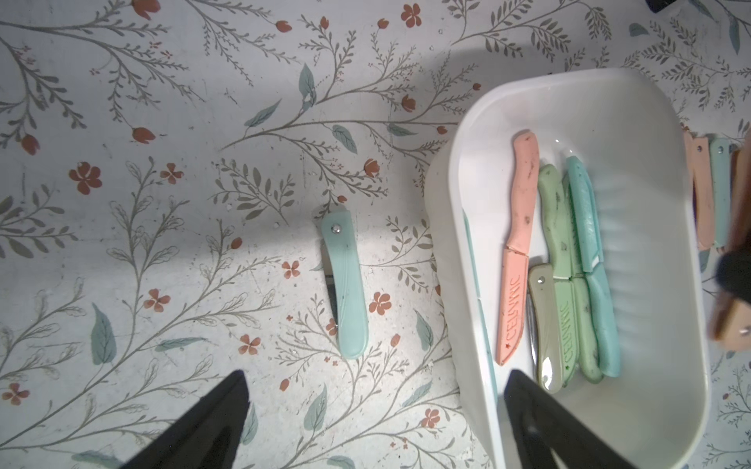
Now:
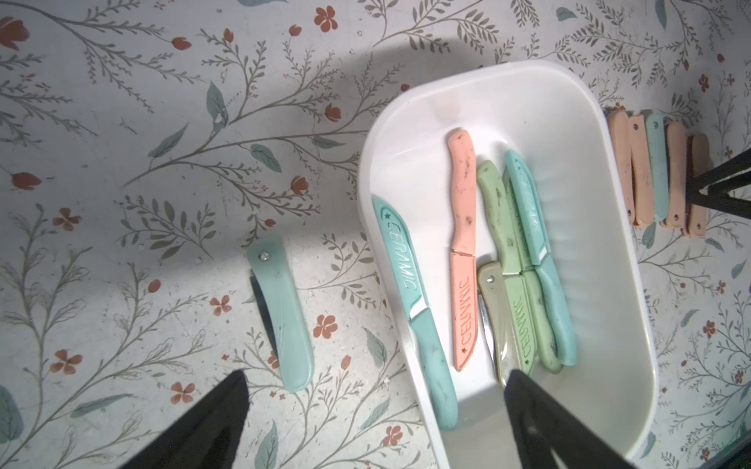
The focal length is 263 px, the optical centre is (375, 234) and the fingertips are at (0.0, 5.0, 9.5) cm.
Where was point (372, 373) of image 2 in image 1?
[418, 355]
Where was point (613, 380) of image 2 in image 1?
[659, 396]
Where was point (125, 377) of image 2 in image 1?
[203, 322]
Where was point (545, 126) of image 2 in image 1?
[614, 136]
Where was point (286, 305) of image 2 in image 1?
[351, 277]
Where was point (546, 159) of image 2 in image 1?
[607, 169]
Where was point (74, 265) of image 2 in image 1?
[173, 215]
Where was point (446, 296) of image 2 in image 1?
[496, 291]
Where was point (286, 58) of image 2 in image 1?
[372, 49]
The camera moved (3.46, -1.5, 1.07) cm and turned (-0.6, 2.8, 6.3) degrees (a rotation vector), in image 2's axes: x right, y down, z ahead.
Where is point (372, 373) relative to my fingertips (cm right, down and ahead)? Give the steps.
In image 1: (418, 355)
Lens distortion: small
Without the rotation = (418, 355) rotated by (0.6, -2.8, -6.3) degrees = (417, 346)
Parallax in x = 417 - 372 = 45 px
Pixels from centre = 417 - 375 = 42 px
Depth = (focal length * move right - pixels from centre * move ahead) / parallax = (263 * 3.46 - 42 * 1.07) / 45 = (909.98 - 44.94) / 45 = 865.04 / 45 = 19.2 cm
Right of the camera ~ -0.2 cm
Down from the camera ~ 9.6 cm
Offset = (right, down, depth) - fingertips = (-0.2, 9.6, 19.2) - (0.0, 5.0, 9.5) = (-0.2, 4.6, 9.7) cm
Between the fingers? no
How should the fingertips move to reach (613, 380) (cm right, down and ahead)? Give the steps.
In image 1: (659, 396)
Lens distortion: small
Without the rotation = (659, 396) rotated by (0.6, -2.8, -6.3) degrees = (646, 355)
Parallax in x = 646 - 613 = 33 px
Pixels from centre = 646 - 375 = 271 px
Depth = (focal length * move right - pixels from centre * move ahead) / parallax = (263 * 3.46 - 271 * 1.07) / 33 = (909.98 - 289.97) / 33 = 620.01 / 33 = 18.8 cm
Right of the camera ~ 17.1 cm
Down from the camera ~ 9.9 cm
Offset = (right, down, depth) - fingertips = (17.1, 9.9, 18.8) - (0.0, 5.0, 9.5) = (17.1, 4.9, 9.3) cm
Between the fingers? no
